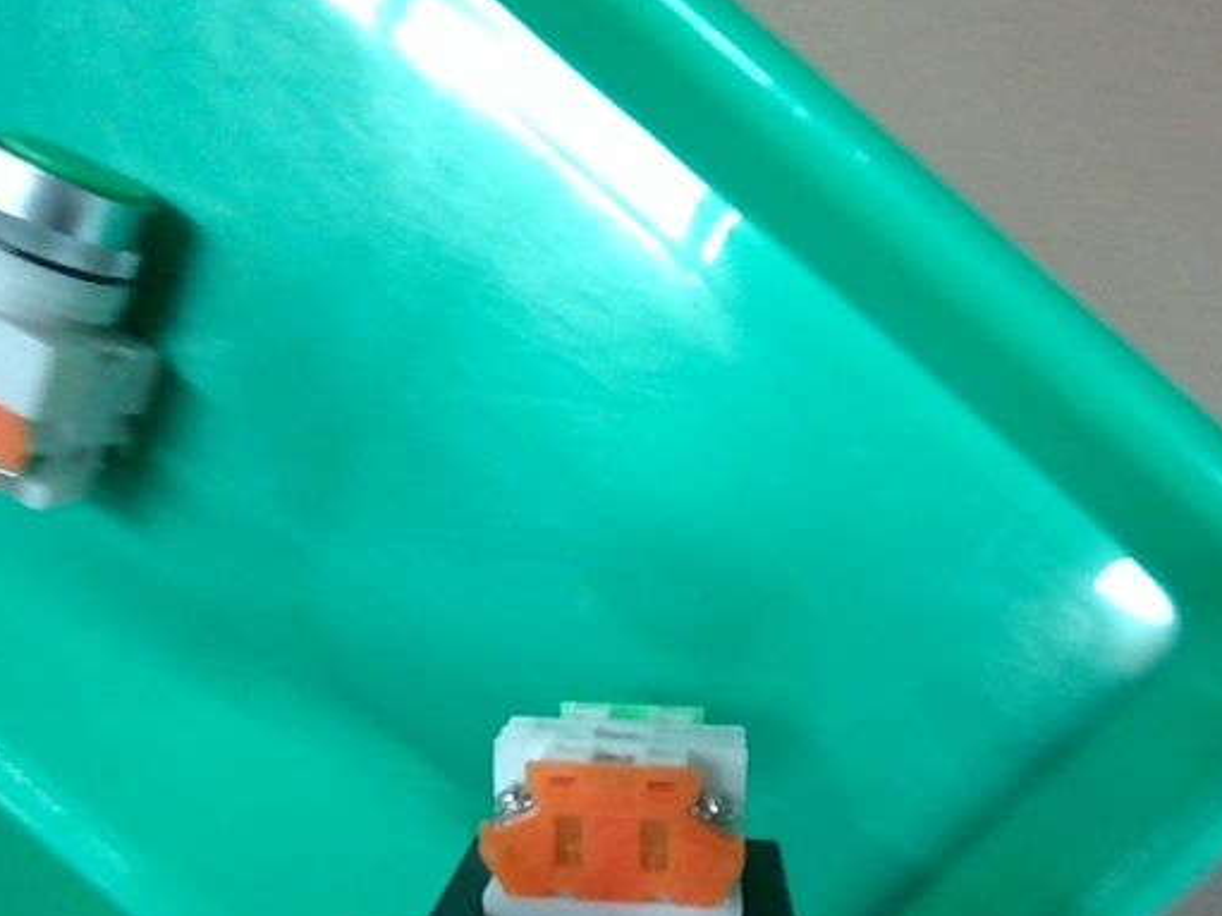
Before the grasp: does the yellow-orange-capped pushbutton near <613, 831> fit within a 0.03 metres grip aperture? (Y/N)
Y
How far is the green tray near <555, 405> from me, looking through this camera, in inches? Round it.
Around 7 inches
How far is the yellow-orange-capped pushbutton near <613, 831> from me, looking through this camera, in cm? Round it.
Around 13 centimetres
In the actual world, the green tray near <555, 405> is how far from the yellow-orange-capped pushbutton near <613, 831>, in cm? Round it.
Around 9 centimetres
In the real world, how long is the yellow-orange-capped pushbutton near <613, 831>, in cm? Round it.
Around 4 centimetres
